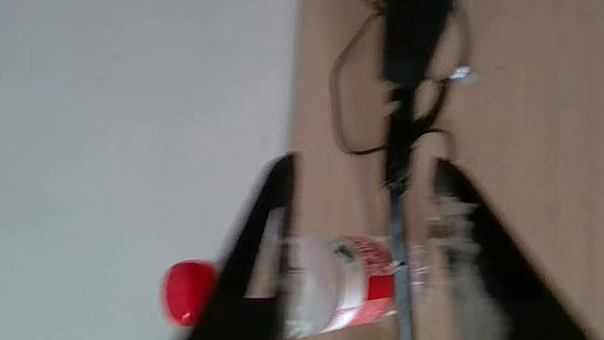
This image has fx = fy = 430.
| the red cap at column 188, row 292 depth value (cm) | 22.5 |
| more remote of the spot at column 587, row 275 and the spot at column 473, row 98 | spot at column 473, row 98 |
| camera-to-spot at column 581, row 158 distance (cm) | 30.0 |
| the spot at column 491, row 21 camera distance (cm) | 37.3 |
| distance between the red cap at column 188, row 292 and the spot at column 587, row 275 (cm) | 26.3 |
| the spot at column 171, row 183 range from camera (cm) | 44.5 |
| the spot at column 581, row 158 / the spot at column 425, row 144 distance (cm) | 13.3 |
